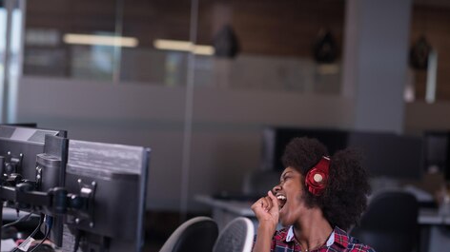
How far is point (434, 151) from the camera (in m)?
7.363
